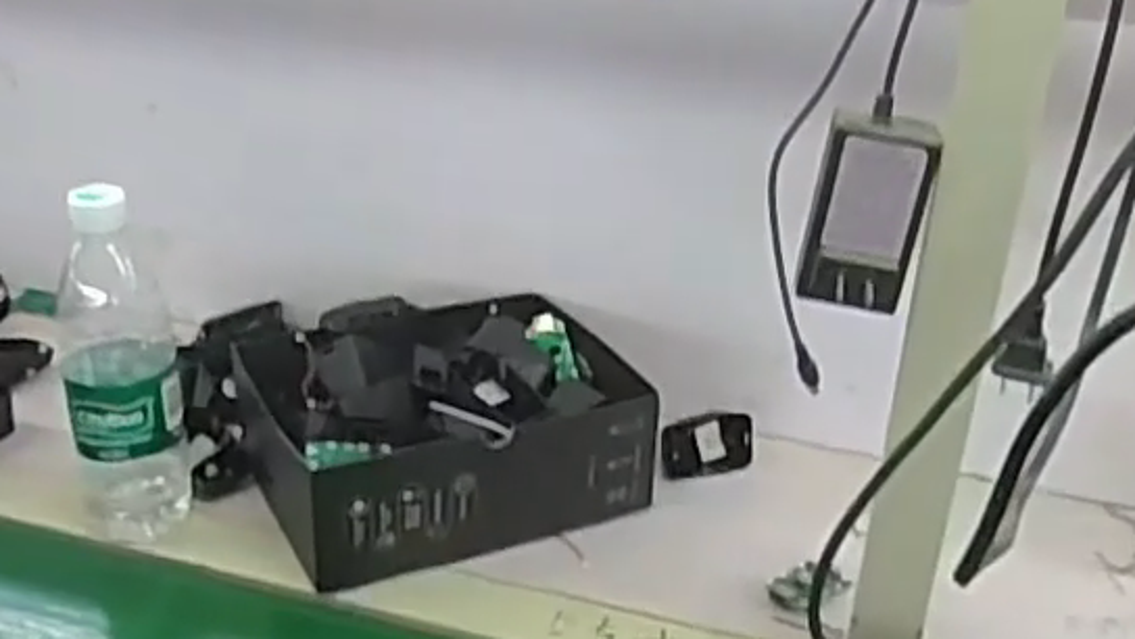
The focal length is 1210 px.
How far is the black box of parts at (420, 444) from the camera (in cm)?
83.2
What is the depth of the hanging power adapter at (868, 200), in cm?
53.2
